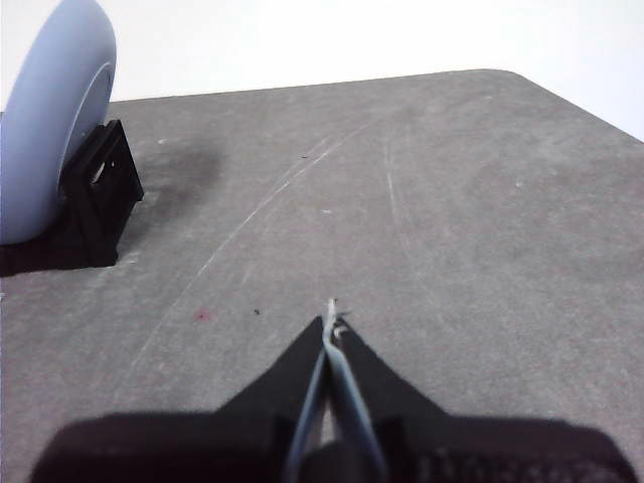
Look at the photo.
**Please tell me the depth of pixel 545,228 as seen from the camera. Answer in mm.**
approx. 372 mm

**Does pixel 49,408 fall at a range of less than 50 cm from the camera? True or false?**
true

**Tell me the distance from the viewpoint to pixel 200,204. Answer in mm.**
approx. 431 mm

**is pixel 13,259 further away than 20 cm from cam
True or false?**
true

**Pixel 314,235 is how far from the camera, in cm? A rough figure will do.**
approx. 38 cm

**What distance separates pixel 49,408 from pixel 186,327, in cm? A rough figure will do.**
approx. 8 cm

